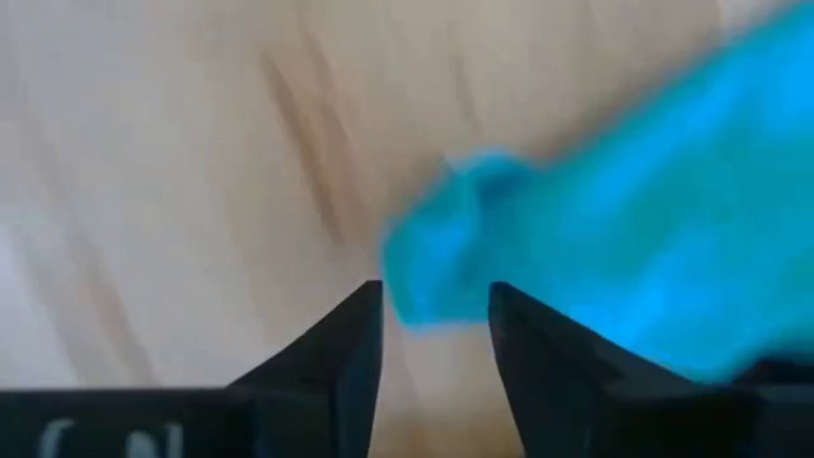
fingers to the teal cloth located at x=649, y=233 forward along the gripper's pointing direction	40 mm
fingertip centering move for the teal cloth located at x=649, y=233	Right 75 mm, up 4 mm
